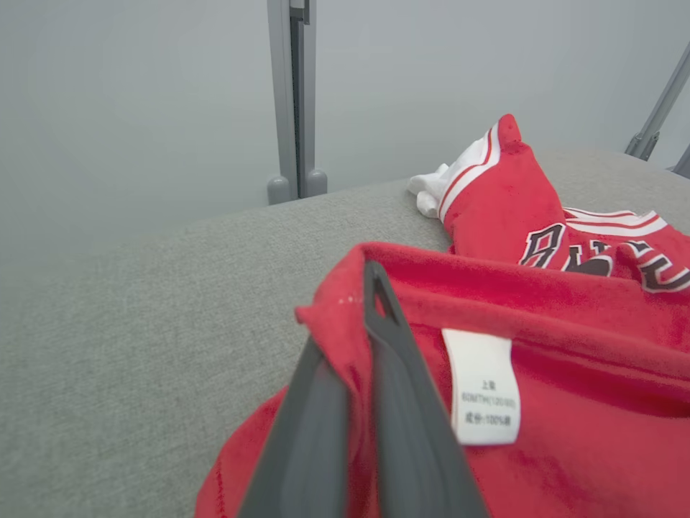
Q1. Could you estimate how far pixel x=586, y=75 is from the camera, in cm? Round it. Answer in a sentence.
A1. Pixel x=586, y=75 is at a depth of 75 cm.

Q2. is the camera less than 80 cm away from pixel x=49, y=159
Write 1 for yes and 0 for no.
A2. 1

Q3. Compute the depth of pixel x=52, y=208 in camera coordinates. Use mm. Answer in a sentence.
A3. The estimated depth of pixel x=52, y=208 from the camera is 490 mm.

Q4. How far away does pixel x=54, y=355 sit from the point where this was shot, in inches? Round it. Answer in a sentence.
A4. The depth of pixel x=54, y=355 is 8 in.

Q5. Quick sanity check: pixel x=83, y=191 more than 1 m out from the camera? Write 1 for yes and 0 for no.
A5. 0

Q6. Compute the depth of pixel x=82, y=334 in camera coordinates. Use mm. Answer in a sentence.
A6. From the lens, pixel x=82, y=334 is about 208 mm away.

